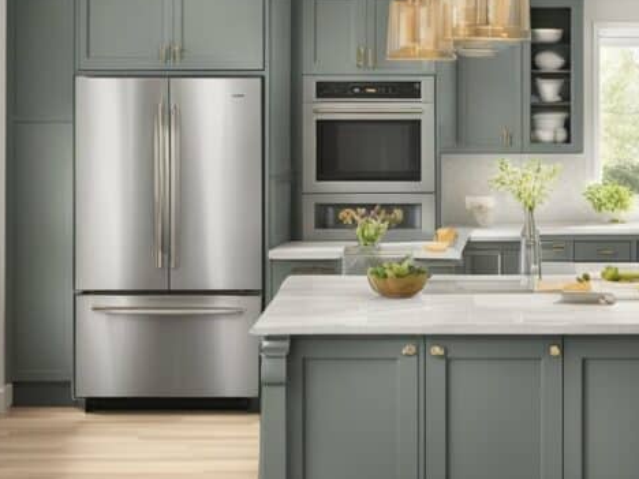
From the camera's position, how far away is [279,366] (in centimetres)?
390

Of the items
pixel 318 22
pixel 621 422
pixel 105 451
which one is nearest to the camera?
pixel 621 422

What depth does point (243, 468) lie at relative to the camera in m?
5.53

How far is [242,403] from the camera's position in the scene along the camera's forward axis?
688cm

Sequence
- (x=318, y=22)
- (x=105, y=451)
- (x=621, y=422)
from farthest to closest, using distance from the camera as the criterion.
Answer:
(x=318, y=22) > (x=105, y=451) > (x=621, y=422)

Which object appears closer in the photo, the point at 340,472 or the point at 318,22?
the point at 340,472

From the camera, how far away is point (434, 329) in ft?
12.5

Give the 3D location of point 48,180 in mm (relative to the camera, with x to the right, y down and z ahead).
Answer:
(-1451, -317, 7009)

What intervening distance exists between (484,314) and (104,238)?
335cm

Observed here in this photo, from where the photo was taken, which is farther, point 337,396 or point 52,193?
point 52,193

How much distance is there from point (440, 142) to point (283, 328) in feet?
11.5

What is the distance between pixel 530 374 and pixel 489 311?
9.8 inches

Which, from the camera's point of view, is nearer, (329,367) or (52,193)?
(329,367)

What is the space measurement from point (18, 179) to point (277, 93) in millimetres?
1469

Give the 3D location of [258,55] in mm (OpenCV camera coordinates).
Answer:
(-321, -983, 6822)

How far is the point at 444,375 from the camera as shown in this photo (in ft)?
12.9

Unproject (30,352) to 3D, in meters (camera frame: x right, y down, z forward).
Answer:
(-1.56, 0.61, 7.08)

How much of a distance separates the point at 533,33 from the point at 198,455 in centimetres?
331

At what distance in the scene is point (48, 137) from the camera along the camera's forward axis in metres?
6.99

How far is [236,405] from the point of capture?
689 cm

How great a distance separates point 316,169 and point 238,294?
853mm

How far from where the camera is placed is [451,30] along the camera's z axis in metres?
3.57

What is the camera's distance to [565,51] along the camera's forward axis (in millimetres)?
7528
